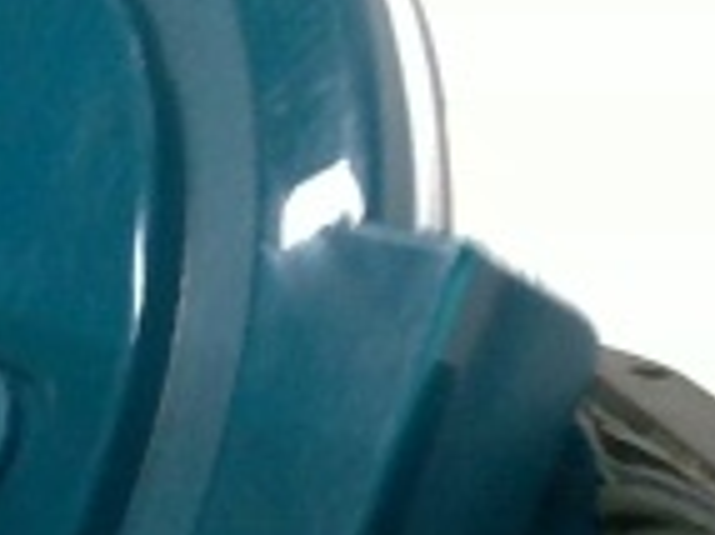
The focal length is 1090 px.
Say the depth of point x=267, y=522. 6.5 cm
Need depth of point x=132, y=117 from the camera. 8.1 cm
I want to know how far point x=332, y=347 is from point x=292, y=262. 0.7 cm
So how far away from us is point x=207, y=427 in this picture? 7.0 cm
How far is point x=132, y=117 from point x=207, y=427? 2.5 cm
